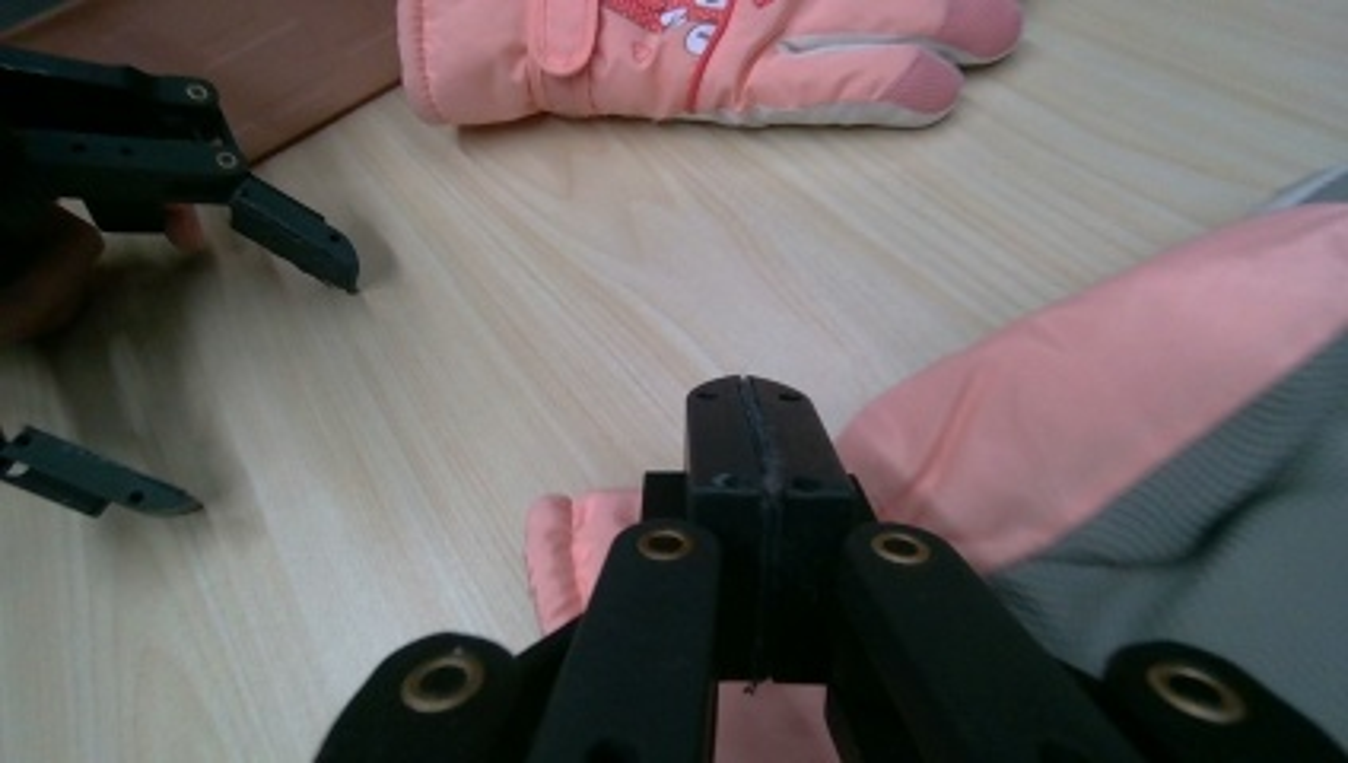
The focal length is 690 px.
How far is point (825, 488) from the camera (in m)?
0.079
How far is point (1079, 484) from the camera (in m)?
0.112
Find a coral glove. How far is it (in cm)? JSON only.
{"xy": [735, 61], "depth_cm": 21.1}
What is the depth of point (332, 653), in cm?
16.9
